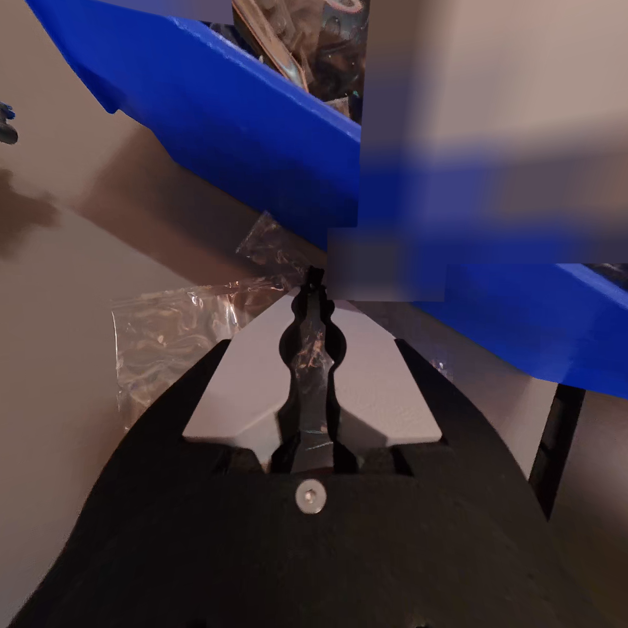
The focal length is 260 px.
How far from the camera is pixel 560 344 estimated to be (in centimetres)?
10.7

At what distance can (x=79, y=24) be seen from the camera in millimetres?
78

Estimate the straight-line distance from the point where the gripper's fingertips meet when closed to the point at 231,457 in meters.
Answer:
0.106

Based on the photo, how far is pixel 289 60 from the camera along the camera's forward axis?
6.8 cm

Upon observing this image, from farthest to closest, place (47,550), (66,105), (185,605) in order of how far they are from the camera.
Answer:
(66,105)
(47,550)
(185,605)

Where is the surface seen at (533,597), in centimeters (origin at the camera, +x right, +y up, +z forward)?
(3.2, -4.2, 3.9)

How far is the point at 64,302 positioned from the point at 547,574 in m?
0.204

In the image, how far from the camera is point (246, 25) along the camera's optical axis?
0.223ft

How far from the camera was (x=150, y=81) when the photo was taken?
0.087 metres

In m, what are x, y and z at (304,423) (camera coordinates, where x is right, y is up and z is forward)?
(-0.006, -0.061, 0.148)

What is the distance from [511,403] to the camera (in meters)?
0.169

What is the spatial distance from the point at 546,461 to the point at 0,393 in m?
0.313

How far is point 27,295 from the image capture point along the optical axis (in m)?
0.139

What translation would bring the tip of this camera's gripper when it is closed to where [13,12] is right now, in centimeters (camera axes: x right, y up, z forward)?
(-17.8, 16.3, 0.3)

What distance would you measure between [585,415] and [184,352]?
256 mm

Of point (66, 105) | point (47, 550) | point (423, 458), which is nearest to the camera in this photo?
point (423, 458)

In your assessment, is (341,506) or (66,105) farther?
(66,105)

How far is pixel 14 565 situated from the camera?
12.3cm

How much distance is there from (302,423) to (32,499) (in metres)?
0.135

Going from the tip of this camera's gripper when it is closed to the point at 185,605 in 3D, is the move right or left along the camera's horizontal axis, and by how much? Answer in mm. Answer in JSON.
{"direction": "left", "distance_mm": 19}

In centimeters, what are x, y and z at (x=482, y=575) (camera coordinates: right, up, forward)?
(2.6, -4.0, 4.1)

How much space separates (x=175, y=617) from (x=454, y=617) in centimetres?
3.9

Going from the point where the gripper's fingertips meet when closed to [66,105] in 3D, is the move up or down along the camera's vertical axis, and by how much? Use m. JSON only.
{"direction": "up", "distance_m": 0.107}

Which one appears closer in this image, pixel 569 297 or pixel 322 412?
pixel 569 297

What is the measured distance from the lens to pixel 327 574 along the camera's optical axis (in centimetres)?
4.1

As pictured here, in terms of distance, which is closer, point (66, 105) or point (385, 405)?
point (385, 405)

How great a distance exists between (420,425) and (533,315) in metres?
0.067
